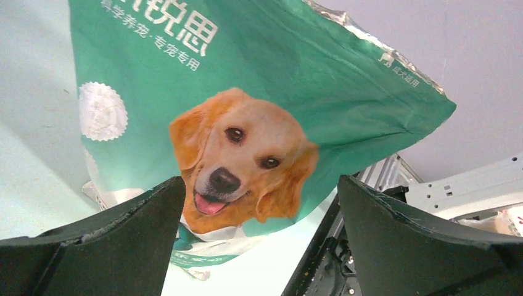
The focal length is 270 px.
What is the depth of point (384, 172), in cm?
70.2
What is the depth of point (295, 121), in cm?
17.0
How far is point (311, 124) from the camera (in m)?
0.167
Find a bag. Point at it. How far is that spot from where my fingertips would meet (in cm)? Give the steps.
Where the fingertips would meet: pixel (260, 182), depth ≈ 14.9 cm
Bag: pixel (245, 95), depth ≈ 17.5 cm
Ahead = object depth − fingertip depth = 17.5 − 14.9 = 2.6 cm
Right of the fingertips ≈ -1.0 cm
Down from the fingertips ≈ -5.4 cm
Straight-line distance = √(ahead² + right² + down²) = √(2.6² + (-1.0)² + (-5.4)²) = 6.1 cm
